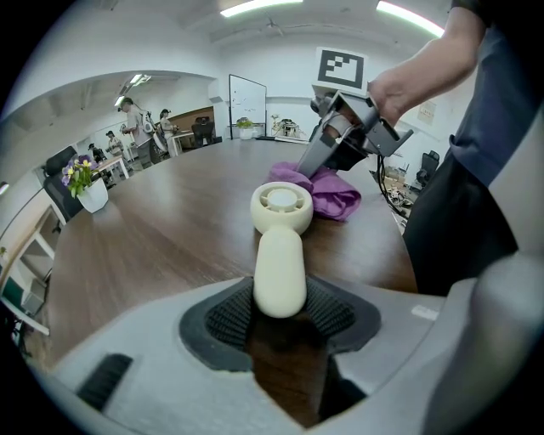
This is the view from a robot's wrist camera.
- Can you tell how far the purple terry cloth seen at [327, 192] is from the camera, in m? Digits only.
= 0.170
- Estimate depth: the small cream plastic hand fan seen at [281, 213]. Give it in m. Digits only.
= 0.115
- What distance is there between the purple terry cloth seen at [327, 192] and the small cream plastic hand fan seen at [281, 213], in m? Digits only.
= 0.091
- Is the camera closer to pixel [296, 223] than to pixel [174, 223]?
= Yep.
